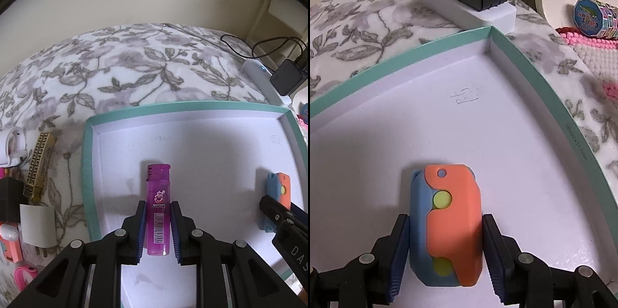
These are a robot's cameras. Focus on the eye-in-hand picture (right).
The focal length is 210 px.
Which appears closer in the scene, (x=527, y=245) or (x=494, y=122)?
(x=527, y=245)

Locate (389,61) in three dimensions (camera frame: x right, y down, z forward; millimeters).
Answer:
(-55, -72, 141)

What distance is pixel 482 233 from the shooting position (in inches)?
4.13

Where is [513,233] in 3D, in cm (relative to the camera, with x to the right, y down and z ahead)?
(3.3, 5.1, 12.5)

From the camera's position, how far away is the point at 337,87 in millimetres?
133

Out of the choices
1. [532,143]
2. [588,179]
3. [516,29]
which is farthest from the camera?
[516,29]

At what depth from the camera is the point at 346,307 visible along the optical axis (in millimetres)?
43

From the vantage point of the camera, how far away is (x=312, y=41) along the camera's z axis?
20.2 cm

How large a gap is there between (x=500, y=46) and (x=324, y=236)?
0.208m

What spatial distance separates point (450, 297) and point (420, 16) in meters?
0.272

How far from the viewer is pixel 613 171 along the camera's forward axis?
14.0 cm

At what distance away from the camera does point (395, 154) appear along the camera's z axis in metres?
0.144

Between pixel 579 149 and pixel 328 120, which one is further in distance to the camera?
pixel 328 120

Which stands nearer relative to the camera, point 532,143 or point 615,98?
point 532,143

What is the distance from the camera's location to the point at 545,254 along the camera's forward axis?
0.120 m

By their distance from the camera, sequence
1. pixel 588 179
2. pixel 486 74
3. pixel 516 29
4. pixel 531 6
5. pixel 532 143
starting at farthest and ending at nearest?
pixel 531 6 → pixel 516 29 → pixel 486 74 → pixel 532 143 → pixel 588 179

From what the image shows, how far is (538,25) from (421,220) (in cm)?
23.3

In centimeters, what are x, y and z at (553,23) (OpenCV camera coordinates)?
(11.7, -16.5, 20.8)

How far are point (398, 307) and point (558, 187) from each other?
0.140 m

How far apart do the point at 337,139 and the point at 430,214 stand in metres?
0.106

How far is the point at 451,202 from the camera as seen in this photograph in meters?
0.108

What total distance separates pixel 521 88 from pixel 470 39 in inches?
2.32

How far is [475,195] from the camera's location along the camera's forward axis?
0.112 m
